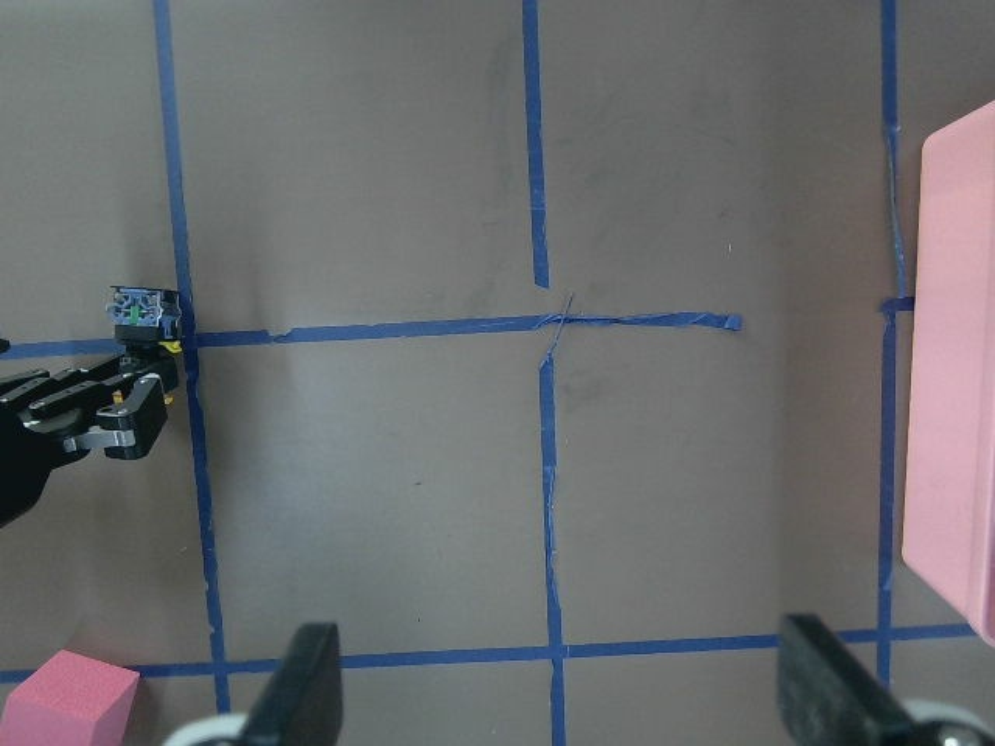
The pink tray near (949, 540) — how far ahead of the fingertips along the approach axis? 11.1 in
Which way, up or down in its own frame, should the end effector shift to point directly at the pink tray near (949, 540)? down
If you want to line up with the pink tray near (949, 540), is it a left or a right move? right
